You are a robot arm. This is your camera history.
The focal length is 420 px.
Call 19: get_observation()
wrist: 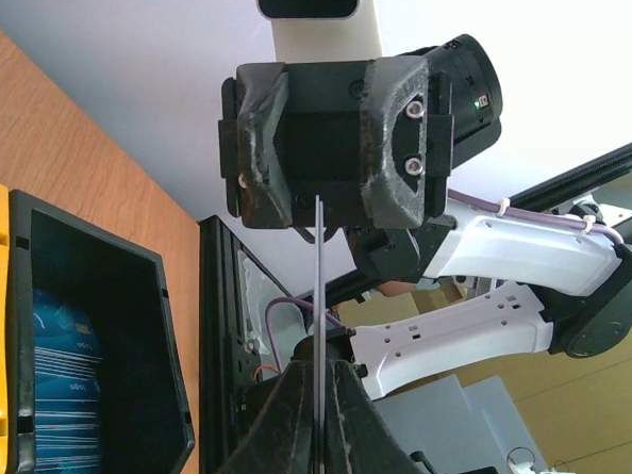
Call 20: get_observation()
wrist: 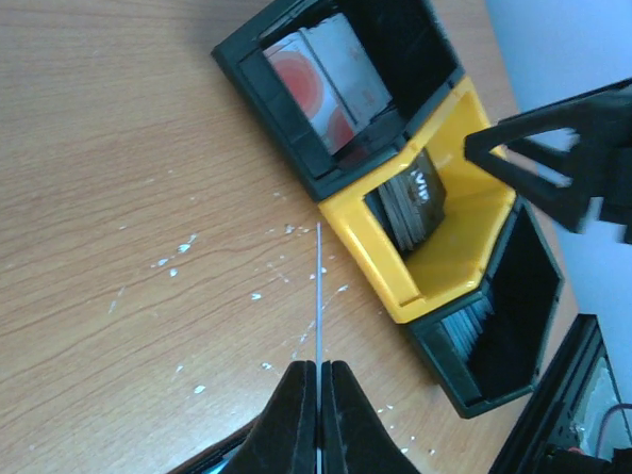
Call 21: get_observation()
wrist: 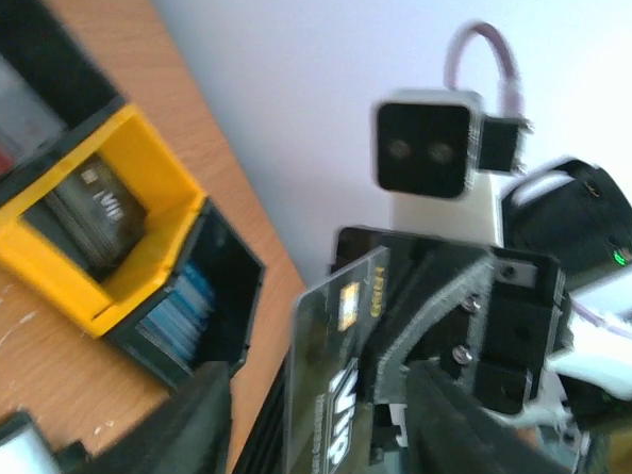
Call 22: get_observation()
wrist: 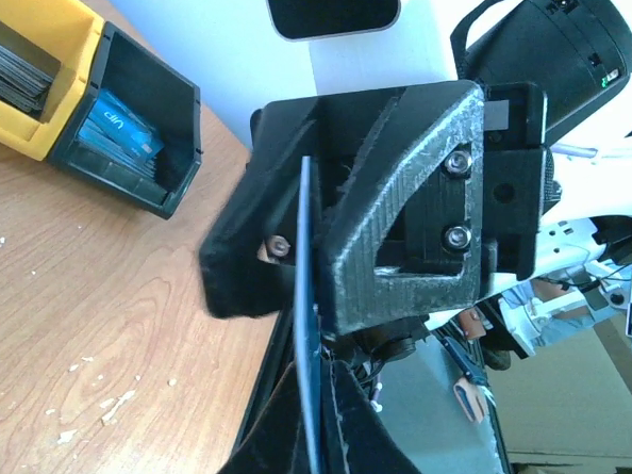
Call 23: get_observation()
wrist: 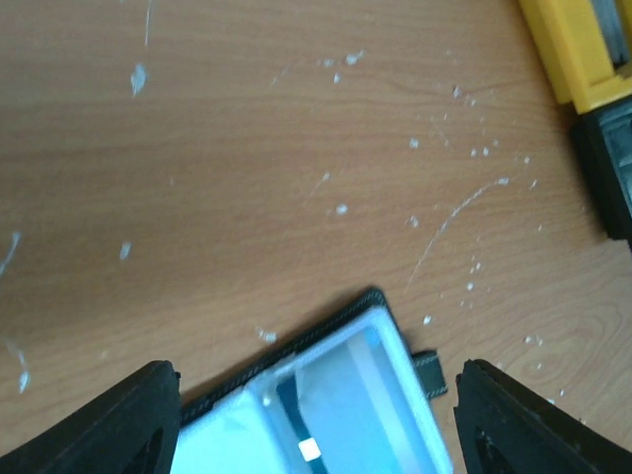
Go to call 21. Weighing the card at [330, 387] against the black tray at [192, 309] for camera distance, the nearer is the card.
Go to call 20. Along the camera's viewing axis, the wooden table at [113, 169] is 23.3 cm out.
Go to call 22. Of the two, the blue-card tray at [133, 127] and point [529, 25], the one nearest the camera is point [529, 25].
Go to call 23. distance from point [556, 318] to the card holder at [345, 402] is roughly 19.4 cm
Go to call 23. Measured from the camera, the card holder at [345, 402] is 18.1 cm away.
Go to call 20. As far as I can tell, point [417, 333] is 33.3 cm from the camera.
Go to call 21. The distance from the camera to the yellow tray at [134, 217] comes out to 43.2 cm.
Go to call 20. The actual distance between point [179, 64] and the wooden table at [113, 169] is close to 8.7 cm.
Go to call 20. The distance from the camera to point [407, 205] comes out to 37.2 cm.
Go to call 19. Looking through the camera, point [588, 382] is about 279.3 cm away.
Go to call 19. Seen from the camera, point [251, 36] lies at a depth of 49.1 cm.
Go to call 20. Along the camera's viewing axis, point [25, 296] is 19.7 cm out.
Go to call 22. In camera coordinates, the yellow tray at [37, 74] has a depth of 39.3 cm.
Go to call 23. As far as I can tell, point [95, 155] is 15.8 cm from the camera.
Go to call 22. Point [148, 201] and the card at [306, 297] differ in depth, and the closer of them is the card at [306, 297].
